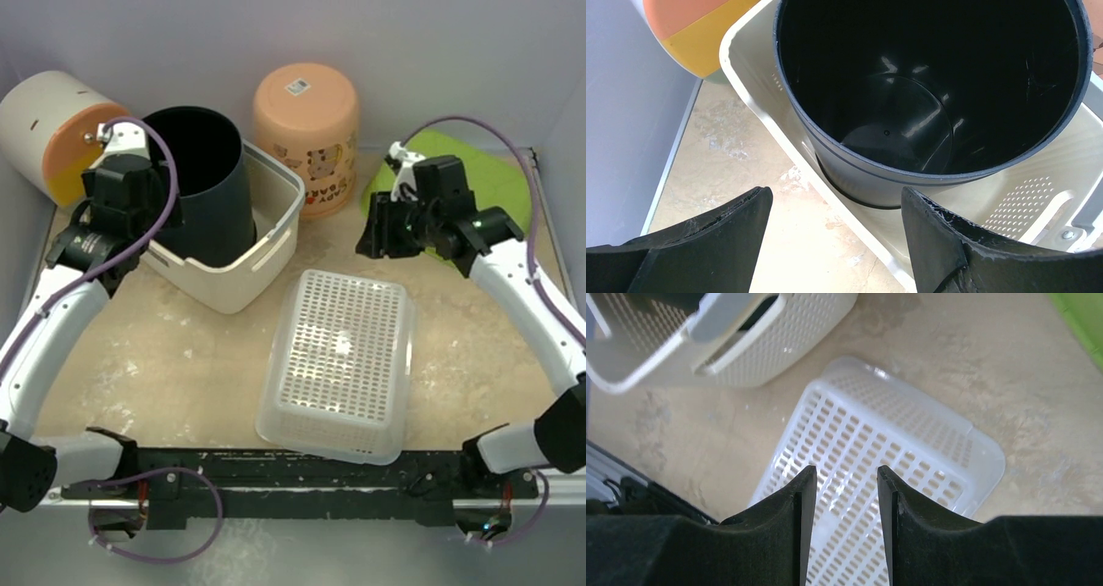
(1) How far is it, along the gripper's heading, from the fingertips to the bin at (928, 91) in centimeters? Format: JSON
Solution: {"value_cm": 27.5}
(2) Compared with the jaws, is the bin at (928, 91) on the left or the right? Format: JSON
Solution: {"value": "right"}
